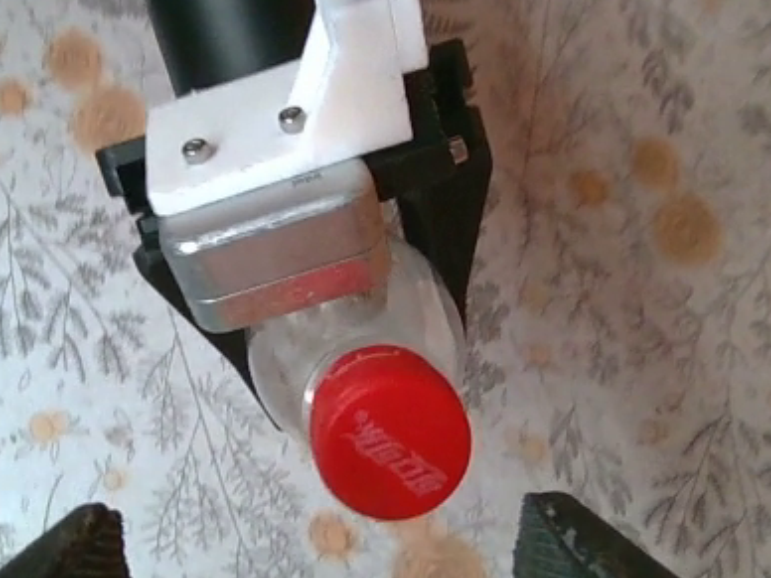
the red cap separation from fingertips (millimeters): 46
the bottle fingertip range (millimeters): 51
